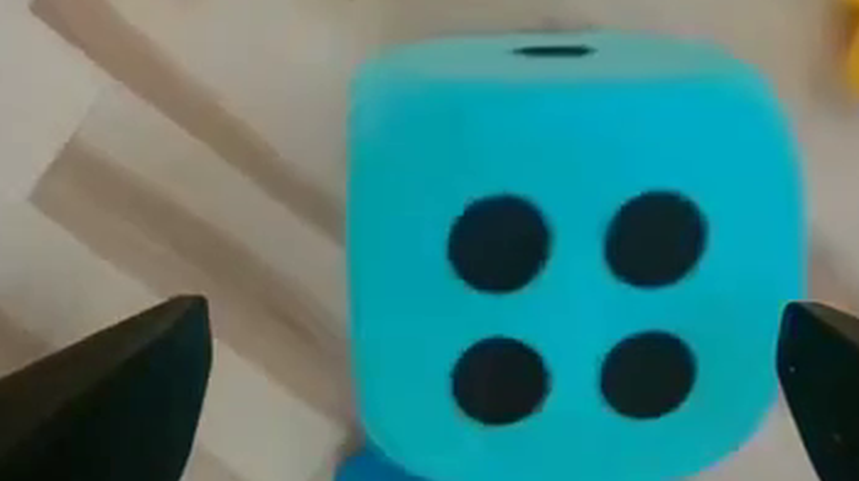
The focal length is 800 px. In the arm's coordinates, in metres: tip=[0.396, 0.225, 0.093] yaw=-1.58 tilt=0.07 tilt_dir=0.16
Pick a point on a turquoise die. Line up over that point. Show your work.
Turquoise die: pixel (580, 224)
Spot straight below the gripper: (492, 271)
Offset right in the image ≈ 0.014 m
Offset up in the image ≈ 0.008 m
Image right, in the arm's axes = (cos(yaw), sin(yaw)) = (cos(-1.58), sin(-1.58)) = (-0.009, -1.000)
Image up, in the arm's axes = (-sin(yaw), cos(yaw)) = (1.000, -0.009)
Move = offset right · image right + offset up · image up = 0.014 · (-0.009, -1.000) + 0.008 · (1.000, -0.009) = (0.008, -0.014) m
Target = tip + move = (0.396, 0.225) + (0.008, -0.014) = (0.404, 0.211) m
Distance to move = √(0.008² + (-0.014)²) = 0.016 m
Lined up to begin with (within 0.02 m)? 0.016 < 0.02, so yes
